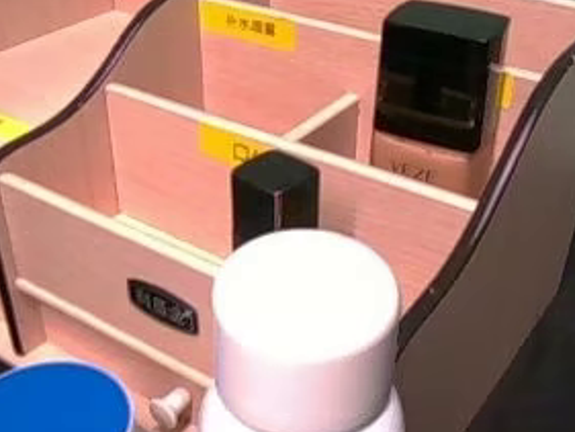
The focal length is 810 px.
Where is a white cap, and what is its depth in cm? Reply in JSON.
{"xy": [305, 299], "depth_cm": 14.8}
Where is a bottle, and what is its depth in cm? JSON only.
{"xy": [301, 420], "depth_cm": 14.7}
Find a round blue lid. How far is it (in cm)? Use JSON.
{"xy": [37, 426], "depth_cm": 23.7}
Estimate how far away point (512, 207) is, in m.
0.254
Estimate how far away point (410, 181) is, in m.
0.259
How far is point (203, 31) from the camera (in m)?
0.354
